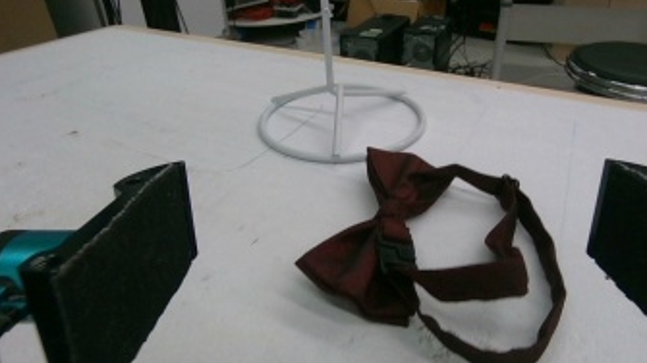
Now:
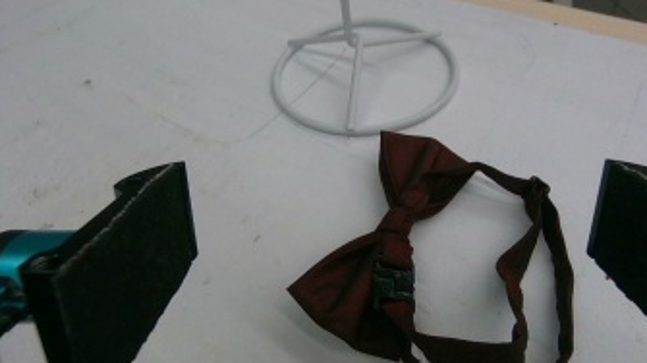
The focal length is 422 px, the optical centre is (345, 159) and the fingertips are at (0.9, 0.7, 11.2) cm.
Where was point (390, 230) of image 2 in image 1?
[387, 216]
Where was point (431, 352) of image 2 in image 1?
[443, 287]
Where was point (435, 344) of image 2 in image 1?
[442, 279]
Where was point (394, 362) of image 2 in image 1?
[404, 327]
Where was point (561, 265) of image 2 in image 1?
[540, 237]
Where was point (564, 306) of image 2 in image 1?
[551, 263]
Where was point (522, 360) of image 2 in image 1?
[525, 283]
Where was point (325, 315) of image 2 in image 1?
[334, 280]
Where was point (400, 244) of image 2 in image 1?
[398, 225]
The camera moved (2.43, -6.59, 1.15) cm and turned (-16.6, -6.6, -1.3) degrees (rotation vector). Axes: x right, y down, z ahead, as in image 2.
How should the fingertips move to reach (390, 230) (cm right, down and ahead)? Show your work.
Match in image 1: (387, 216)
Lens distortion: small
Corrected for the turn = (387, 216) rotated by (16.6, 6.6, 1.3) degrees = (437, 94)
Parallax in y = 94 - 230 = -136 px
Pixels from centre = 94 - 159 = -65 px
Depth = (focal length · move down - pixels from centre · move ahead) / parallax = (422 · (-6.59) - (-65) · 1.15) / (-136) = (-2780.98 - (-74.75)) / (-136) = -2706.23 / (-136) = 19.9 cm
Right of the camera = (x - centre x) · depth / focal length = (390 - 345) · 19.9 / 422 = 2.1 cm
Down from the camera = (y - centre y) · depth / focal length = (230 - 159) · 19.9 / 422 = 3.3 cm
Offset = (right, down, depth) - fingertips = (2.1, 3.3, 19.9) - (0.9, 0.7, 11.2) = (1.2, 2.6, 8.7) cm
Would the fingertips close on that exact spot? no
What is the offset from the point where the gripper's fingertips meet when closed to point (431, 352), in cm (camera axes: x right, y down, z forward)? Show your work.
Match in image 1: (443, 287)
Lens distortion: small
Corrected for the turn = (443, 287) rotated by (16.6, 6.6, 1.3) degrees = (489, 166)
Parallax in y = 166 - 352 = -186 px
Pixels from centre = 166 - 159 = 7 px
Depth = (focal length · move down - pixels from centre · move ahead) / parallax = (422 · (-6.59) - 7 · 1.15) / (-186) = (-2780.98 - 8.05) / (-186) = -2789.03 / (-186) = 15.0 cm
Right of the camera = (x - centre x) · depth / focal length = (431 - 345) · 15.0 / 422 = 3.1 cm
Down from the camera = (y - centre y) · depth / focal length = (352 - 159) · 15.0 / 422 = 6.9 cm
Offset = (right, down, depth) - fingertips = (3.1, 6.9, 15.0) - (0.9, 0.7, 11.2) = (2.2, 6.2, 3.8) cm
Would the fingertips close on that exact spot? no
